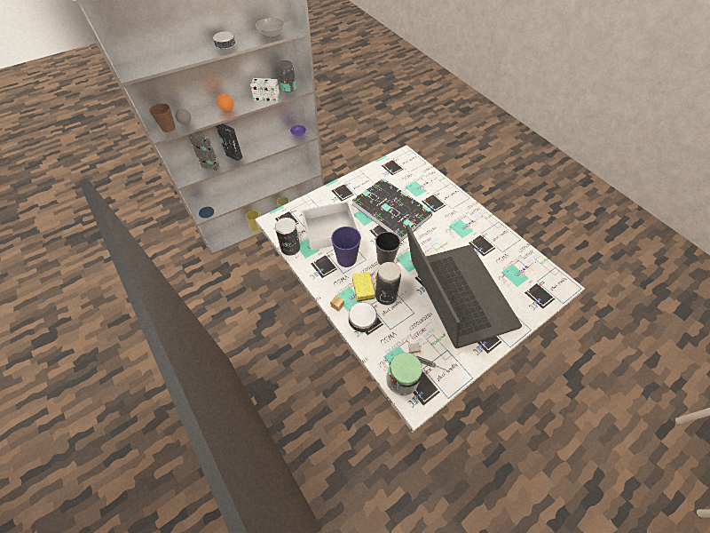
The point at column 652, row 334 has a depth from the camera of 2.02m.
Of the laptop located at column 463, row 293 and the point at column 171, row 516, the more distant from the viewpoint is the point at column 171, row 516.
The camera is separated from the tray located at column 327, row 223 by 1.31m.
